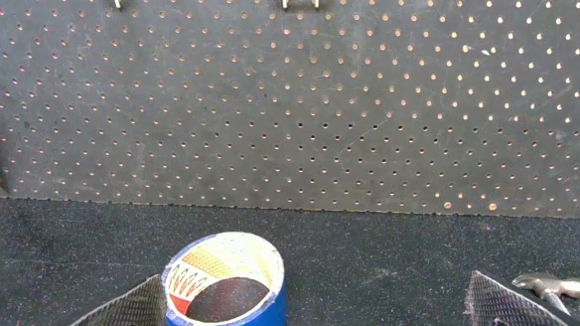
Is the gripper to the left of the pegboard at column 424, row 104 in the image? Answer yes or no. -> Yes
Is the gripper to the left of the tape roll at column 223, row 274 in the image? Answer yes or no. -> No
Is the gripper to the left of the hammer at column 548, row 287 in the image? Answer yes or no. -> Yes
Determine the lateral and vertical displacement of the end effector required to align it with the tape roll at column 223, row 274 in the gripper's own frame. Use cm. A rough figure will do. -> It's 9 cm left and 14 cm down.
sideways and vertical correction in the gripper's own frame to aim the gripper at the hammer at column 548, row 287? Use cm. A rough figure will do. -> The gripper should go 19 cm right and 13 cm down.
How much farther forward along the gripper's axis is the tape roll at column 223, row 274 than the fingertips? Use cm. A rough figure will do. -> It's 14 cm.
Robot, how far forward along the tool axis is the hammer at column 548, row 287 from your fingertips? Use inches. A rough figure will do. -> About 5 in, forward only.
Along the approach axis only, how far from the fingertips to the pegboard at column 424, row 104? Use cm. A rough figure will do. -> Looks like 24 cm.
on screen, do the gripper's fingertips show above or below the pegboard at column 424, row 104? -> In the camera image, the gripper's fingertips are below the pegboard at column 424, row 104.
